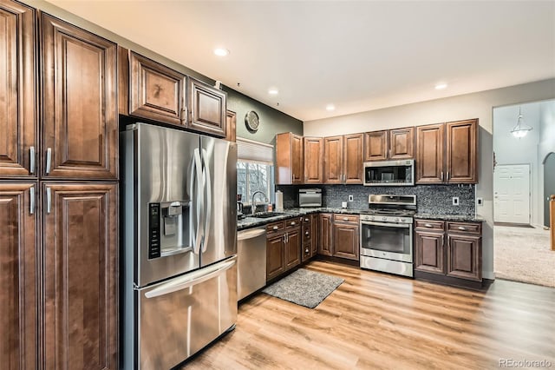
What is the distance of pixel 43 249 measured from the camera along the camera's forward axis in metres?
1.43

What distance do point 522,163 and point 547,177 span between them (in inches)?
33.7

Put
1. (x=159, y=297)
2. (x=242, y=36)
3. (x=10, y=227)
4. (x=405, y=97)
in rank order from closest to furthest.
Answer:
(x=10, y=227) → (x=159, y=297) → (x=242, y=36) → (x=405, y=97)

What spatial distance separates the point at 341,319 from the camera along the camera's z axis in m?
2.70

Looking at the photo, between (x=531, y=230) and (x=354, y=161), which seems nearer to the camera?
(x=354, y=161)

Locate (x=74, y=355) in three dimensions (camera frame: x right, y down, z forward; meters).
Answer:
(-1.21, 1.01, 1.55)

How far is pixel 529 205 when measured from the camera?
8.49m

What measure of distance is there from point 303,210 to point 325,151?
48.5 inches

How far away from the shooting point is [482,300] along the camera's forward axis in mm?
3129

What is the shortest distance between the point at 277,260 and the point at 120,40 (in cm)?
306

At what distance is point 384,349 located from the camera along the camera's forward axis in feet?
7.22

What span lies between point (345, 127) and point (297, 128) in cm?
99

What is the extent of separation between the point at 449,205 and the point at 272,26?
3746mm

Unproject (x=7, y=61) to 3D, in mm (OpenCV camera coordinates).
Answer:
(-1356, -621, 1309)

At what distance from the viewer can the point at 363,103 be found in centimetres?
445

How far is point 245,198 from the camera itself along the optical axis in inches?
165

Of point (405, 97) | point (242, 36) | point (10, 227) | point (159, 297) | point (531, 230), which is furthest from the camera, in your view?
point (531, 230)

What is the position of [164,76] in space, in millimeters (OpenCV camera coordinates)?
(-880, -840, 2027)

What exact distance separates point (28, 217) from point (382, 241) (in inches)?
161

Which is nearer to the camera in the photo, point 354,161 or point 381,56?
point 381,56

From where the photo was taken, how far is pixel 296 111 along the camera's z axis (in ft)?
16.1

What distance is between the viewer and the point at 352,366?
6.59 ft

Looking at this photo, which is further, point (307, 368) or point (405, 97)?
point (405, 97)
